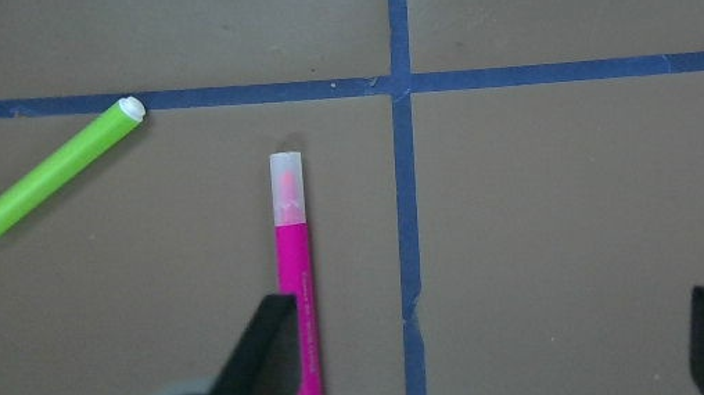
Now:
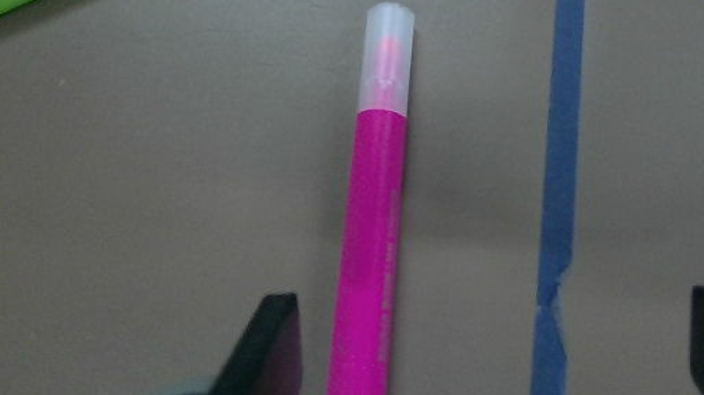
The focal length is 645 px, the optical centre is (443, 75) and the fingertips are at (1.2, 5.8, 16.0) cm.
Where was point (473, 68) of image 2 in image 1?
[345, 177]
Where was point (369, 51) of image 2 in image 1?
[275, 186]
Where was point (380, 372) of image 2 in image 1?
[314, 377]
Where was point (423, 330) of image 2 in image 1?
[337, 347]
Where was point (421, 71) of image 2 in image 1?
[313, 185]
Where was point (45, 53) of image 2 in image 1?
[76, 219]
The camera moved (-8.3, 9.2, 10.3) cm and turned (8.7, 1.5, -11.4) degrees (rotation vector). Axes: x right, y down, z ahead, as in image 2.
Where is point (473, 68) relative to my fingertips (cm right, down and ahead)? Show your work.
Match in image 1: (345, 177)
Lens distortion: small
With the camera's turn undone = (345, 177) rotated by (-8.7, -1.5, 11.4) degrees = (295, 256)
Shift in y = 256 - 68 = 188 px
Pixels from centre = 256 - 75 = 181 px
Depth = (focal length · move down - pixels from centre · move ahead) / shift = (645 · 9.2 - 181 · 10.3) / 188 = (5934 - 1864.3) / 188 = 4069.7 / 188 = 21.6 cm
Right of the camera = (x - centre x) · depth / focal length = (473 - 443) · 21.6 / 645 = 1.0 cm
Down from the camera = (y - centre y) · depth / focal length = (68 - 75) · 21.6 / 645 = -0.2 cm
From the fingertips = (right, down, depth) - fingertips = (1.0, -0.2, 21.6) - (1.2, 5.8, 16.0) = (-0.2, -6.0, 5.6) cm
Would closing now pinch that exact spot? no
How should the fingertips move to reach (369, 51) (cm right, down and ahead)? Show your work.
Match in image 1: (275, 186)
Lens distortion: small
With the camera's turn undone = (275, 186) rotated by (-8.7, -1.5, 11.4) degrees = (221, 252)
Shift in y = 252 - 51 = 201 px
Pixels from centre = 252 - 75 = 177 px
Depth = (focal length · move down - pixels from centre · move ahead) / shift = (645 · 9.2 - 177 · 10.3) / 201 = (5934 - 1823.1) / 201 = 4110.9 / 201 = 20.5 cm
Right of the camera = (x - centre x) · depth / focal length = (369 - 443) · 20.5 / 645 = -2.4 cm
Down from the camera = (y - centre y) · depth / focal length = (51 - 75) · 20.5 / 645 = -0.8 cm
From the fingertips = (right, down, depth) - fingertips = (-2.4, -0.8, 20.5) - (1.2, 5.8, 16.0) = (-3.6, -6.6, 4.5) cm
Would closing now pinch that exact spot? no
